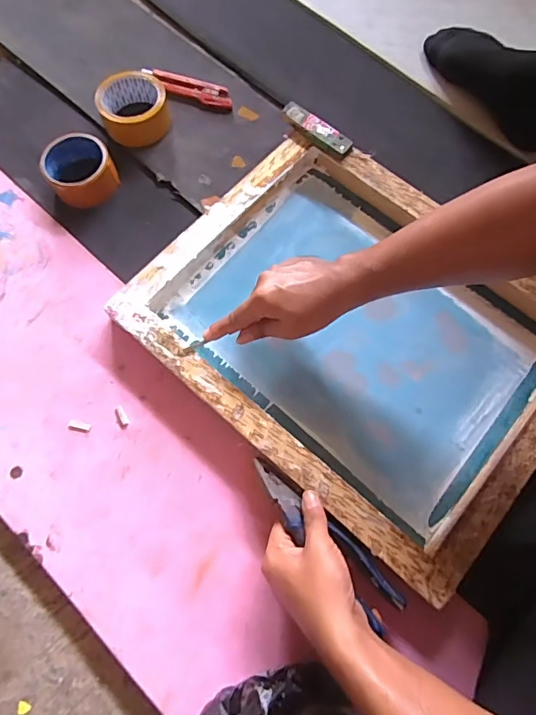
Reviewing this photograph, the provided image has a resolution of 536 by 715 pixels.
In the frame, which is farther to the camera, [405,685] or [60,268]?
[60,268]

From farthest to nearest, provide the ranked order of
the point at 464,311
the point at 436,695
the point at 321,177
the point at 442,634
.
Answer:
the point at 321,177, the point at 464,311, the point at 442,634, the point at 436,695

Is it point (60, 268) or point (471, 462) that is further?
point (60, 268)

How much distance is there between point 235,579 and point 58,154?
0.57m

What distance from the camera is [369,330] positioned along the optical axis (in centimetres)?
56.7

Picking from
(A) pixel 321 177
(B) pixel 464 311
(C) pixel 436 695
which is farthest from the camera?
(A) pixel 321 177

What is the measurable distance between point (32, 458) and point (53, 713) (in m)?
0.24

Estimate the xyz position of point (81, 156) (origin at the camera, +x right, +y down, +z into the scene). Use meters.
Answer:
(-0.252, -0.273, 0.639)

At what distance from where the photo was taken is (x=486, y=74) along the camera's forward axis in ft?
2.04

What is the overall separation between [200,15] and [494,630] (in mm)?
867

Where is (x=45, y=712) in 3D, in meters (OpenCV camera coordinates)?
(-0.215, 0.342, 0.498)

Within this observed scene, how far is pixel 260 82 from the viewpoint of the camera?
68.0 cm

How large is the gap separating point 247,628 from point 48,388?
1.111ft

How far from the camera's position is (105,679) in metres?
0.51

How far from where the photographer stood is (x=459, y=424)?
54.9 cm

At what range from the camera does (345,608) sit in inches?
16.33

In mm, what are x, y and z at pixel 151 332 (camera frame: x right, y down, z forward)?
(-132, -29, 548)

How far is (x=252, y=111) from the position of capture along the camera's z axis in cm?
66.5

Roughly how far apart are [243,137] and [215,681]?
0.64m

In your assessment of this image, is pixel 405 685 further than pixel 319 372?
No

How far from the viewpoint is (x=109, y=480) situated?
541mm

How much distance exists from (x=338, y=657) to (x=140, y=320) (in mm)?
378

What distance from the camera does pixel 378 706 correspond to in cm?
37.2
